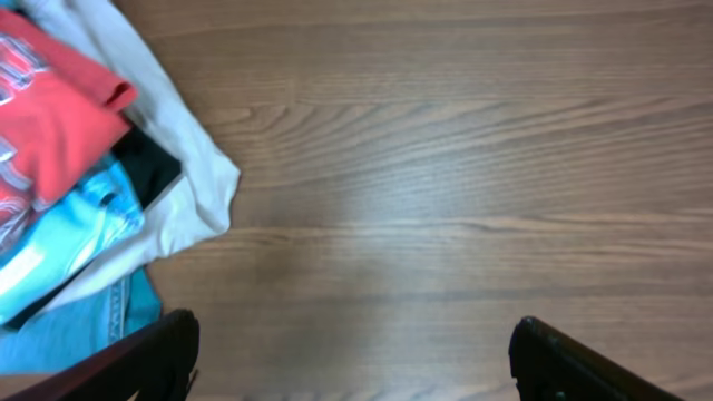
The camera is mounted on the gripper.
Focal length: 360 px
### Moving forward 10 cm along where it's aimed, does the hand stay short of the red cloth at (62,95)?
yes

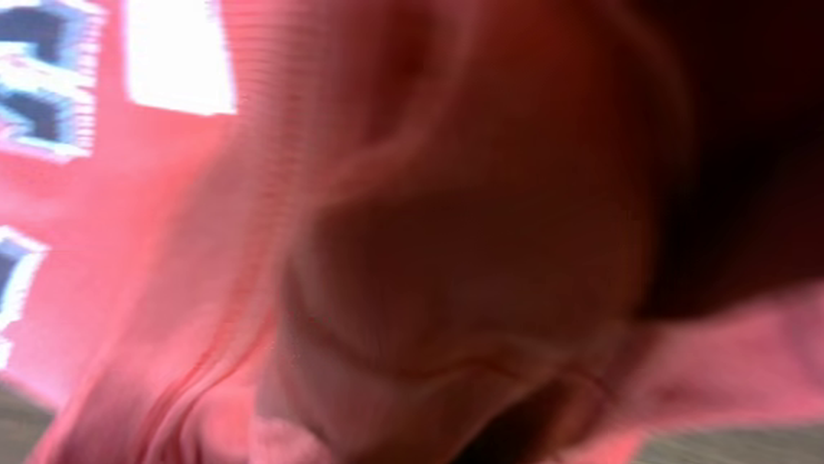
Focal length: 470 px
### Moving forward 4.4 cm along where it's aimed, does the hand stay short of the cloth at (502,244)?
no

